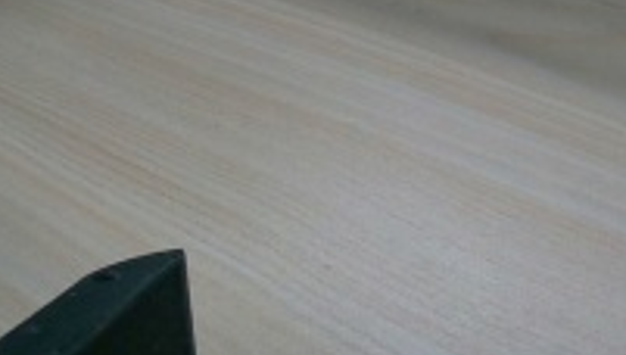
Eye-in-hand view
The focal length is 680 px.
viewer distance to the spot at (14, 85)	22.8 cm
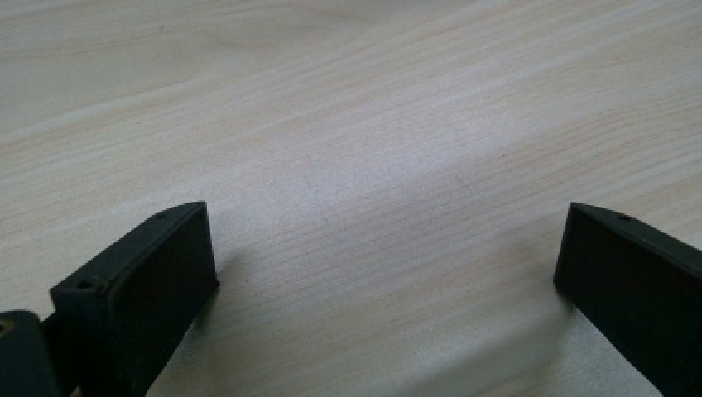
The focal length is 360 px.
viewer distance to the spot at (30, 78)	13.7 cm
